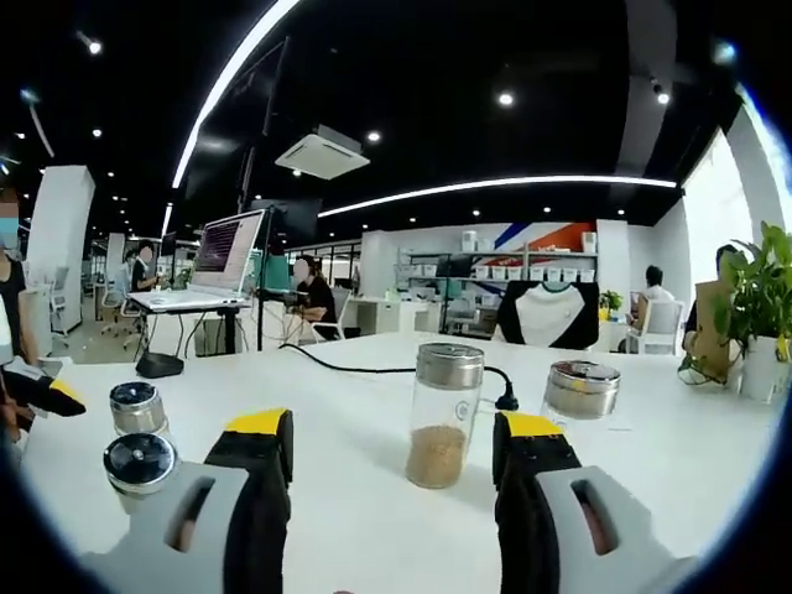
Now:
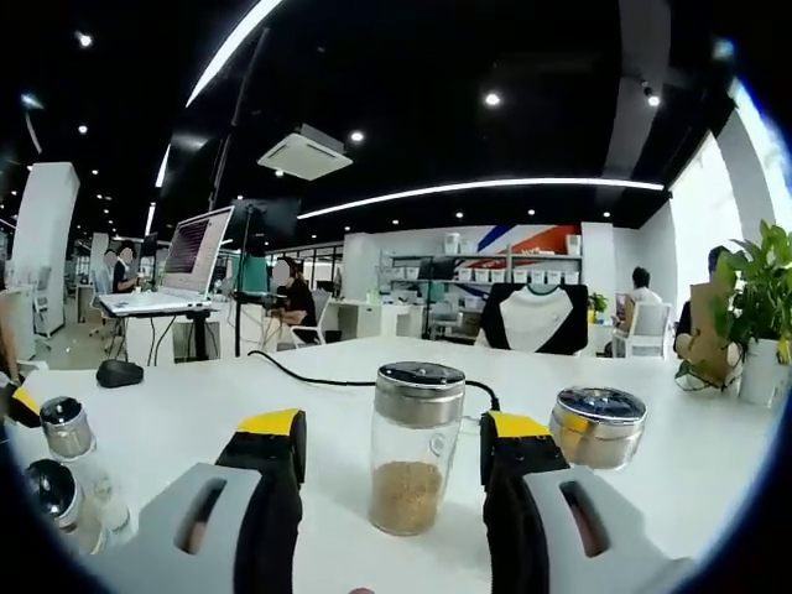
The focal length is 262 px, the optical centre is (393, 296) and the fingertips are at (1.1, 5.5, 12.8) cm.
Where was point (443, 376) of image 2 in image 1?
[467, 351]
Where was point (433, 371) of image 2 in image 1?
[458, 349]
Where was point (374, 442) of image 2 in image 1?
[412, 409]
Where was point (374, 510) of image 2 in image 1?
[410, 467]
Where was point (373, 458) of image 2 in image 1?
[411, 422]
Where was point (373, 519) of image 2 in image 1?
[409, 474]
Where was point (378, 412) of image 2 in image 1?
[417, 379]
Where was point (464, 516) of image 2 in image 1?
[484, 477]
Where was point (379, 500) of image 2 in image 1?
[415, 458]
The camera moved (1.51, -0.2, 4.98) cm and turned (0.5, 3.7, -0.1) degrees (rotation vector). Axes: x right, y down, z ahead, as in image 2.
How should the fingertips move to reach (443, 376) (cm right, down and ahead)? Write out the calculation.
In image 1: (467, 351)
Lens distortion: too large to triangulate
Estimated depth ≈ 14.2 cm
Right of the camera ≈ 2.8 cm
Down from the camera ≈ 4.6 cm
From the fingertips = (right, down, depth) - fingertips = (2.8, 4.6, 14.2) - (1.1, 5.5, 12.8) = (1.7, -0.9, 1.4) cm
Is that point where the fingertips would close? maybe
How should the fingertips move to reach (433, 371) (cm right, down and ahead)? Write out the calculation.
In image 1: (458, 349)
Lens distortion: small
With the camera's turn undone = (458, 349) rotated by (-0.5, -3.7, 0.1) degrees = (440, 351)
Shift in y = 351 - 371 = -20 px
Pixels from centre = 351 - 296 = 55 px
Depth = (focal length * move down - pixels from centre * move ahead) / shift = (262 * (-0.2) - 55 * 4.98) / (-20) = (-52.4 - 273.9) / (-20) = -326.3 / (-20) = 16.3 cm
Right of the camera ≈ 2.6 cm
Down from the camera ≈ 4.8 cm
From the fingertips = (right, down, depth) - fingertips = (2.6, 4.8, 16.3) - (1.1, 5.5, 12.8) = (1.5, -0.7, 3.5) cm
Is that point where the fingertips would close? no
